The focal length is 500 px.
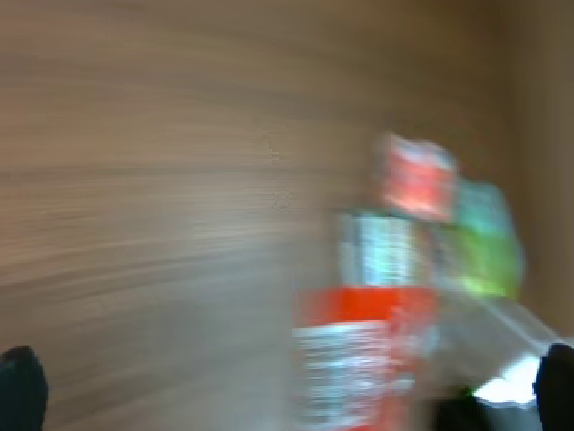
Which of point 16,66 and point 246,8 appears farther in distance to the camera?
point 246,8

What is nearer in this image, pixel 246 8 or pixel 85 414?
pixel 85 414

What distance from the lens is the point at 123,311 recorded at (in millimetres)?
289

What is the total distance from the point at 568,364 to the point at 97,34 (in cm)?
28.8

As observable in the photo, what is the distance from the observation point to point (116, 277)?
287 millimetres

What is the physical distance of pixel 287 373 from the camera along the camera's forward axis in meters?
0.372

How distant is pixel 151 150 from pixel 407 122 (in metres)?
0.294

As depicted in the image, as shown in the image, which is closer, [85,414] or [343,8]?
[85,414]

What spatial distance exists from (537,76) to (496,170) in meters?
0.252

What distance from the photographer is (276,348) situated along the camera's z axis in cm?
36.6

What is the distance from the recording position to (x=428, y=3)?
0.561 metres

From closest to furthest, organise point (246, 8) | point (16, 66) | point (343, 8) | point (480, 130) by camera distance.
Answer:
1. point (16, 66)
2. point (246, 8)
3. point (343, 8)
4. point (480, 130)

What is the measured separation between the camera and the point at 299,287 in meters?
0.387

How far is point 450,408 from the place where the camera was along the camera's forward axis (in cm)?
21.3

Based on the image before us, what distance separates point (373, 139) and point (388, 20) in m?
0.134

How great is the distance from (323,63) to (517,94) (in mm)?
429

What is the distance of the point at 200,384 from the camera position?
1.054 feet

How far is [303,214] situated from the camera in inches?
15.60

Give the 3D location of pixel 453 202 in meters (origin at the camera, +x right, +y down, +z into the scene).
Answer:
(0.182, -0.015, 0.546)

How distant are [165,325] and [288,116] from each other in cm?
18.4

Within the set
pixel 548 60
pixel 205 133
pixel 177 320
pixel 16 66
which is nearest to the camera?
pixel 16 66

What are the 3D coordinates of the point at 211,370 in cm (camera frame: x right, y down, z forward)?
(-4.9, 10.0, 32.7)

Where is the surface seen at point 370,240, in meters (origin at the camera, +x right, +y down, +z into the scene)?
(0.075, 0.023, 0.451)
